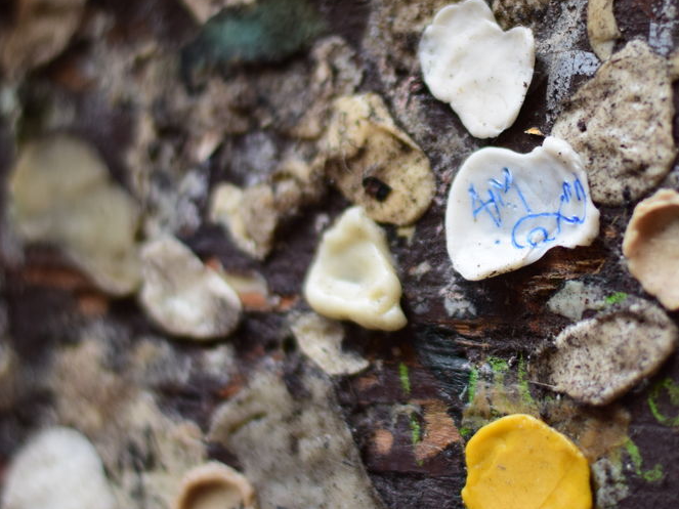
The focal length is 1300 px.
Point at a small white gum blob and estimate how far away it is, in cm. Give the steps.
Position in the image: (477, 65)
Edge pixels: (449, 5), (507, 128)
Apparent span = sqrt((507 - 449)^2 + (128 - 5)^2) = 136 px
Real span ≈ 2.5 cm
Depth = focal length * real span / apparent span = 1300 * 2.5 / 136 = 23.9 cm
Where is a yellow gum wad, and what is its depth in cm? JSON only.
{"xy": [525, 483], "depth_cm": 23.4}
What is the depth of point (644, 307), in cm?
22.8
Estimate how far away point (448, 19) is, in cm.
24.5
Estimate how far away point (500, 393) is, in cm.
24.1
